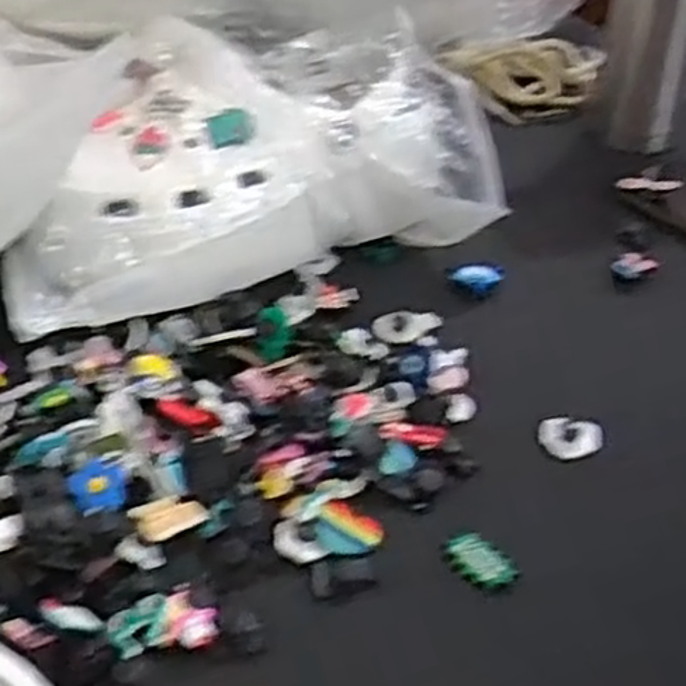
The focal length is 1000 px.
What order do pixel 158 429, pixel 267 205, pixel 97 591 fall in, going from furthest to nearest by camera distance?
pixel 267 205 > pixel 158 429 > pixel 97 591

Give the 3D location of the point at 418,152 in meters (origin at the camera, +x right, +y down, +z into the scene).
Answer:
(0.043, -0.109, 0.576)

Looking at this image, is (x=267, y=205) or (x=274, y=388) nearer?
(x=274, y=388)

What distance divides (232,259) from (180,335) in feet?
0.17

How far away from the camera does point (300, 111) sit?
557 mm

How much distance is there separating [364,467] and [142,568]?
0.367 feet

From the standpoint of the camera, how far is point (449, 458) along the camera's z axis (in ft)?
1.56

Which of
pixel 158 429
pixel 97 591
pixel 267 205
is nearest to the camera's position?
pixel 97 591

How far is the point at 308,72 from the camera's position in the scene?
57.3 centimetres

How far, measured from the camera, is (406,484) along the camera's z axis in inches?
18.50

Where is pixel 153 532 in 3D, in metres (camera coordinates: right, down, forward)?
(-0.083, 0.083, 0.439)

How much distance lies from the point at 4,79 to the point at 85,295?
0.11 metres

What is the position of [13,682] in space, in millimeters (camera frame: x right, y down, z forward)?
(-97, 100, 296)

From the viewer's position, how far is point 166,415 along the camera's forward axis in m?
0.49

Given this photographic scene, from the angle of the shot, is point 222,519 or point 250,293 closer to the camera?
point 222,519

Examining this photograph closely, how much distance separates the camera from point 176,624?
1.315ft

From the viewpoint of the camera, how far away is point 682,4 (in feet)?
2.17

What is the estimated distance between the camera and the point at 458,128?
1.913 feet

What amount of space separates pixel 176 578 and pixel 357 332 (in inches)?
7.01

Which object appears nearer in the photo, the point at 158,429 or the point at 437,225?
the point at 158,429

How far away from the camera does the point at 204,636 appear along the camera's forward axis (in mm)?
397

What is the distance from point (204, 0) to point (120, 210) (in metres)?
0.18

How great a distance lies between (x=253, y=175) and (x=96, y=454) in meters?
0.18
